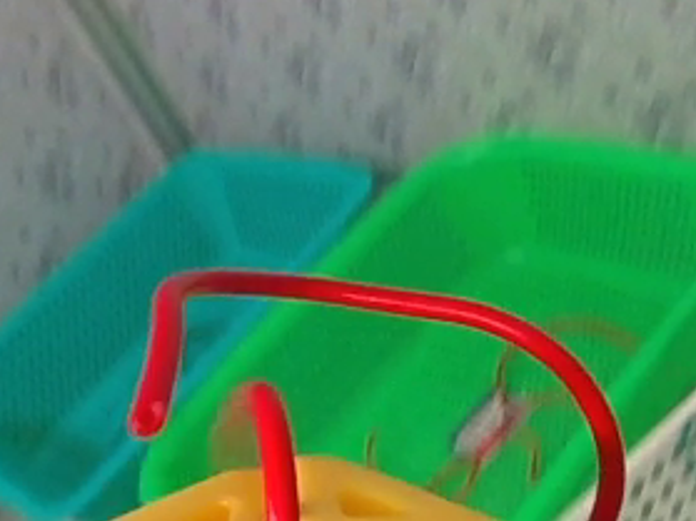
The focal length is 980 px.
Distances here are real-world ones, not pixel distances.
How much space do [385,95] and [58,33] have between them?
0.319m

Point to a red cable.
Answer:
[367, 300]

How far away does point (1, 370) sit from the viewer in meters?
0.815

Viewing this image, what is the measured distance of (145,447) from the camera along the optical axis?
639 millimetres

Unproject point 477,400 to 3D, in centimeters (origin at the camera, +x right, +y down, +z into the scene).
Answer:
(8.5, 9.2, 67.7)

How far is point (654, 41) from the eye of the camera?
61.4 cm

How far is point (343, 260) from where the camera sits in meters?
0.700

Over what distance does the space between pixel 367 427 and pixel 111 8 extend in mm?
457

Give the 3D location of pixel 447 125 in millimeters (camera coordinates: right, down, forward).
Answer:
(77, -106, 764)

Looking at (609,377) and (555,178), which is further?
(555,178)

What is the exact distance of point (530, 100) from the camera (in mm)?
704

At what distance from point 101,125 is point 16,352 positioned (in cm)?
23.0

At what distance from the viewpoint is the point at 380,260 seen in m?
0.715

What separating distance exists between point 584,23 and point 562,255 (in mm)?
184

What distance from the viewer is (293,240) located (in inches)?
34.46

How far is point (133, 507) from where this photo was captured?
65.2cm

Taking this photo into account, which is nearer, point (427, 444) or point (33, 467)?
point (427, 444)

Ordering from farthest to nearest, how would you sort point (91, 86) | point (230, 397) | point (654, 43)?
point (91, 86), point (230, 397), point (654, 43)
